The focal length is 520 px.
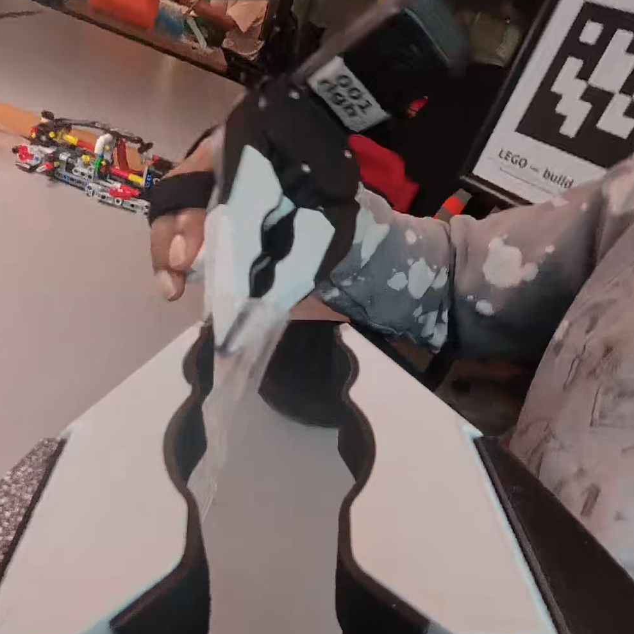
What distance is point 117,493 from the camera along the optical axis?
7.7 cm

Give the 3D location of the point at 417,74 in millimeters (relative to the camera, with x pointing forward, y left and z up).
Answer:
(259, -45, 108)

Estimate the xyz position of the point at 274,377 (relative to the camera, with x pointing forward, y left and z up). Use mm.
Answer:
(385, 34, -49)

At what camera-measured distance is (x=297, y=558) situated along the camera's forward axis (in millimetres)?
272

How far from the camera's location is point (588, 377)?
322 mm

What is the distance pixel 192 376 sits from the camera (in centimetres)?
11.1

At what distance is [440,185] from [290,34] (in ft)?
9.707

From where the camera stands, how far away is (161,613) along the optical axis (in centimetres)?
6.1

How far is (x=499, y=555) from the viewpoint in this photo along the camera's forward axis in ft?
0.232

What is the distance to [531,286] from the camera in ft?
1.382

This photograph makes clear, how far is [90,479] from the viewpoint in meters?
0.080

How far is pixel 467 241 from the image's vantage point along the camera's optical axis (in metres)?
0.457

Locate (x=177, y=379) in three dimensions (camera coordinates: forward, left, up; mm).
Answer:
(107, 30, -14)
